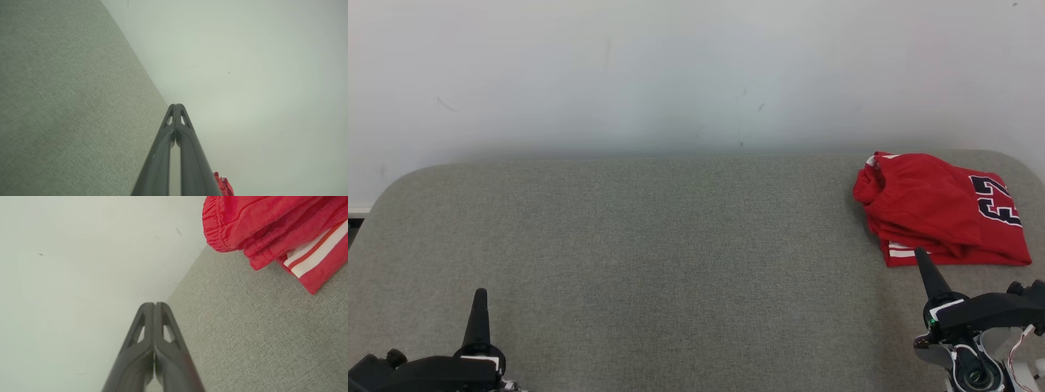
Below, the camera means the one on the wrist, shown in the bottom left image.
- point x=305, y=297 vs point x=55, y=353 farther: point x=55, y=353
- true distance point x=133, y=231 to point x=55, y=353 (centimeters): 45.0
- point x=30, y=297 depth (from camera) (centimeters): 59.1
- viewer distance to point x=63, y=382 (centimeters): 81.1
- point x=254, y=322 or point x=133, y=231 farther away: point x=133, y=231
- 3D dist point x=30, y=297 to point x=305, y=297 (centimeters): 59.9
